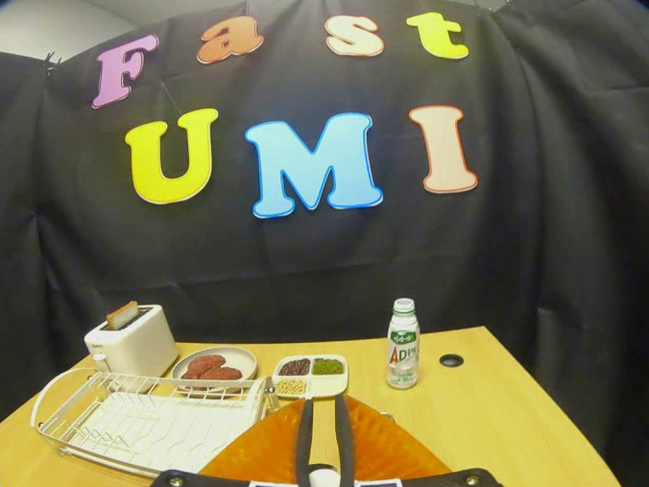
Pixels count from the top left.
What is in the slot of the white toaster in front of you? A slice of bread is sticking out of the toaster.
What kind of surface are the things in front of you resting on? A light wood-coloured table
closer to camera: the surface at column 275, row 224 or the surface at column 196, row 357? surface at column 196, row 357
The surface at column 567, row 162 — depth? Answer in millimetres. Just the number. 676
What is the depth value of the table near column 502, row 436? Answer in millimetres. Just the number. 341
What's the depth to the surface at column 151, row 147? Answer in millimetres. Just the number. 808
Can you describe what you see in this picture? A toaster with bread, a wire dish rack, a plate of brown food, a divided dish of small items and a white bottle sit on a table, with colourful letters reading 'Fast UMI' on a black curtain behind.
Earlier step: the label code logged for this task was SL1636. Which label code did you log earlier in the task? SL1636
